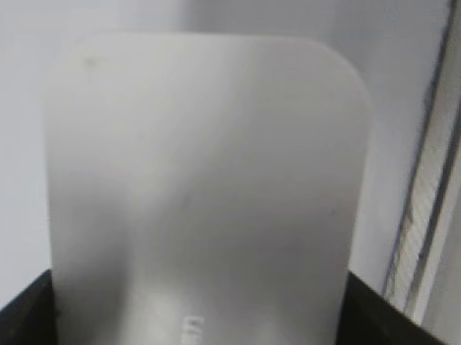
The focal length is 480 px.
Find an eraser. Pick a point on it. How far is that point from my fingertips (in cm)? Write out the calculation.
Where the fingertips would meet: at (192, 297), depth ≈ 12.1 cm
Eraser: at (205, 224), depth ≈ 9.5 cm
Ahead = object depth − fingertip depth = 9.5 − 12.1 = -2.6 cm
Right of the fingertips ≈ 0.3 cm
Down from the fingertips ≈ -2.0 cm
Distance = √(ahead² + right² + down²) = √((-2.6)² + 0.3² + (-2.0)²) = 3.3 cm
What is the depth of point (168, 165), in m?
0.091
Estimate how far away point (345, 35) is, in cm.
18.3
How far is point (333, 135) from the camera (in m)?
0.090
